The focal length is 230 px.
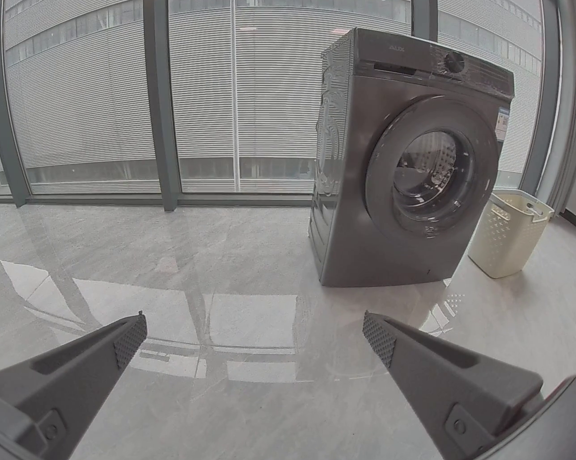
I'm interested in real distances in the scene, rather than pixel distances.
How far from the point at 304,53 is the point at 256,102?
1.234 feet

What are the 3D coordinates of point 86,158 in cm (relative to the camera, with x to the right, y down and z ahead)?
(-135.0, -45.8, 115.5)

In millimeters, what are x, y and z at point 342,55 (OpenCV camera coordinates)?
(167, -466, 527)

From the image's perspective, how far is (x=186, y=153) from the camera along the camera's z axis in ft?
4.123

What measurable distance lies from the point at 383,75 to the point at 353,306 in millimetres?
726

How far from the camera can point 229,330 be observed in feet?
2.273

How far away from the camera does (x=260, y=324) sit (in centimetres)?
72.7

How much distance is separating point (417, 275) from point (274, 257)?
0.592 metres

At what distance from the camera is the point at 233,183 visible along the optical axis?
4.585 feet

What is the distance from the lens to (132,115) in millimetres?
1061

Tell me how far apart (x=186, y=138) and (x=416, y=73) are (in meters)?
1.193

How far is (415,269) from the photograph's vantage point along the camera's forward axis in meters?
0.858

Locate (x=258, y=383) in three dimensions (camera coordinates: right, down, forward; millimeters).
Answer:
(-65, 411, 563)

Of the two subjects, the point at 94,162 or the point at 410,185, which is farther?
the point at 94,162

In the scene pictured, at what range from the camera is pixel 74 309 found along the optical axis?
0.616 meters

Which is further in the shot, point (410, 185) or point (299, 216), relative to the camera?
point (299, 216)

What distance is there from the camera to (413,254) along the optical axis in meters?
0.813

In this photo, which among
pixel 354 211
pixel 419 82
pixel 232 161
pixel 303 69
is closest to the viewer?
pixel 419 82

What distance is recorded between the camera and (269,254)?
1030 millimetres

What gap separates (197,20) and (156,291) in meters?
1.341

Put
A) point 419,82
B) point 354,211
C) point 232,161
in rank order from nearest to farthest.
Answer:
point 419,82, point 354,211, point 232,161

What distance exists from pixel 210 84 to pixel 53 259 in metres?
1.240

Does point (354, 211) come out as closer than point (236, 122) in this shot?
Yes
